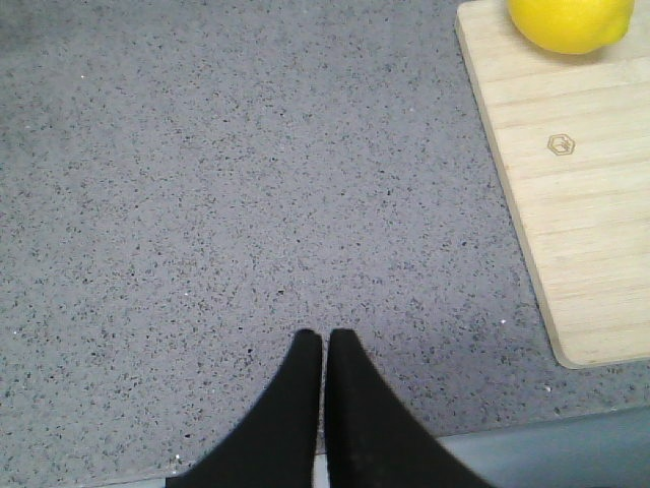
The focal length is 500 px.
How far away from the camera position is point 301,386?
86mm

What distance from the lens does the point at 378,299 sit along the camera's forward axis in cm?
32.4

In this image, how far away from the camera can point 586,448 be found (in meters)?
0.275

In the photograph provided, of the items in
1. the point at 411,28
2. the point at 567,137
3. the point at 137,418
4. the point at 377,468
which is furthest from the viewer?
the point at 411,28

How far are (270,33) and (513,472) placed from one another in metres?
0.367

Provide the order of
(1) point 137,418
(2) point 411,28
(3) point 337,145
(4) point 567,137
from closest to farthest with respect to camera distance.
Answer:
(1) point 137,418 < (4) point 567,137 < (3) point 337,145 < (2) point 411,28

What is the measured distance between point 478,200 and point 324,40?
189 mm

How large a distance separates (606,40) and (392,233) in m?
0.186

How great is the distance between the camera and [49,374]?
1.064 feet

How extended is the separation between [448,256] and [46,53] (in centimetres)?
38.6

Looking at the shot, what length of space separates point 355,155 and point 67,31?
11.57 inches

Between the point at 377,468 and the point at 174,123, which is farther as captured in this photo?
the point at 174,123

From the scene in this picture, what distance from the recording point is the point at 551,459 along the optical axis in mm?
274

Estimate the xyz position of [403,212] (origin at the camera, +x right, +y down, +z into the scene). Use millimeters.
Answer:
(54, -8, 347)

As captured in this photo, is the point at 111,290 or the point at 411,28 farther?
the point at 411,28

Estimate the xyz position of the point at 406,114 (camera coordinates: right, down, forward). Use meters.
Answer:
(0.062, -0.083, 0.381)

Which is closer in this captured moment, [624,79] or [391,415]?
[391,415]

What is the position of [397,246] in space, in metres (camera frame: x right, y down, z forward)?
(0.049, 0.015, 0.337)

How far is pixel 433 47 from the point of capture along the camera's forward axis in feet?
1.328

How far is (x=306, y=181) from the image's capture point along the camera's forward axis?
365 mm

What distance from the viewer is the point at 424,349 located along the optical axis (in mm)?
308

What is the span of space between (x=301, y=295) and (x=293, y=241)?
0.039 metres

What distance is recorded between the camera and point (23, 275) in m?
0.356
